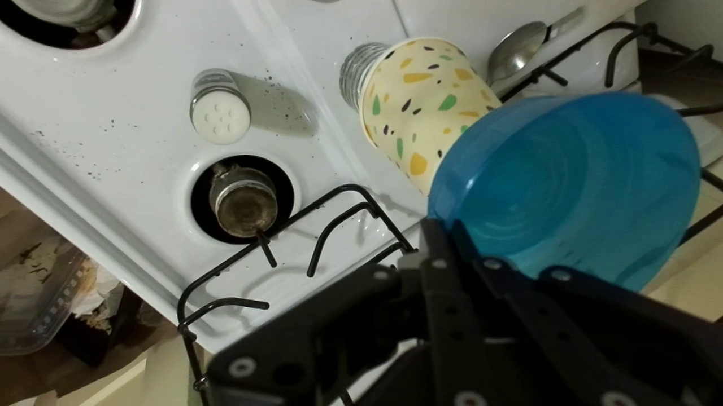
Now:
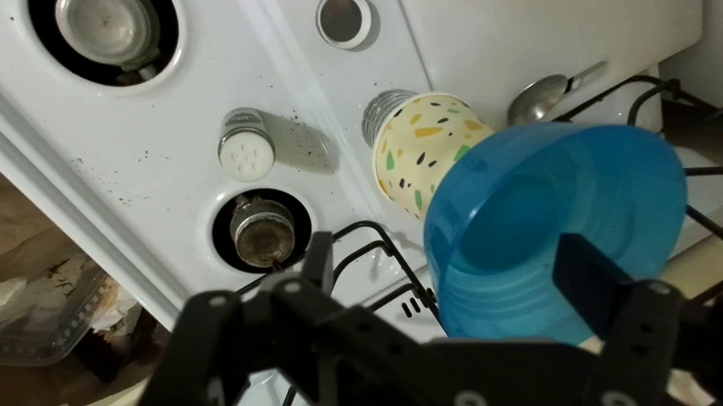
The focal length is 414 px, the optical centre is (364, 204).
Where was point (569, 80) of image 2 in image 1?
[548, 28]
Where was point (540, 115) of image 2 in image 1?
[520, 65]
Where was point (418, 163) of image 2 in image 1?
[403, 110]
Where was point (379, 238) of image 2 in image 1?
[364, 200]
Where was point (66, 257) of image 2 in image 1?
[38, 242]
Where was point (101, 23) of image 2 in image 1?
out of view
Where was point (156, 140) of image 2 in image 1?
[121, 107]
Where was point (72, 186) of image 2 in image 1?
[34, 161]
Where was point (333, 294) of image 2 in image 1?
[321, 262]
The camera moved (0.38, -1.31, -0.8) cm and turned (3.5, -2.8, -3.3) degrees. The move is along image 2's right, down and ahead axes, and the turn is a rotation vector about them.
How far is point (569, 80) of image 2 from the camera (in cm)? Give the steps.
Match in image 1: (548, 28)
Lens distortion: small
Without the rotation = (548, 28) rotated by (-3.5, 2.8, 3.3) degrees = (577, 65)
Disparity in y = 65 − 80 = -15 px
Pixels from centre = 65 − 204 = -139 px
Depth = (focal length × move down − pixels from centre × move ahead) / disparity = (414 × (-1.31) − (-139) × (-0.8)) / (-15) = (-542.34 − 111.2) / (-15) = -653.54 / (-15) = 43.6 cm
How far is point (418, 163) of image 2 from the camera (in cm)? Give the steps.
Match in image 1: (403, 110)
Lens distortion: small
Without the rotation = (403, 110) rotated by (-3.5, 2.8, 3.3) degrees = (428, 139)
Disparity in y = 139 − 163 = -24 px
Pixels from centre = 139 − 204 = -65 px
Depth = (focal length × move down − pixels from centre × move ahead) / disparity = (414 × (-1.31) − (-65) × (-0.8)) / (-24) = (-542.34 − 52) / (-24) = -594.34 / (-24) = 24.8 cm
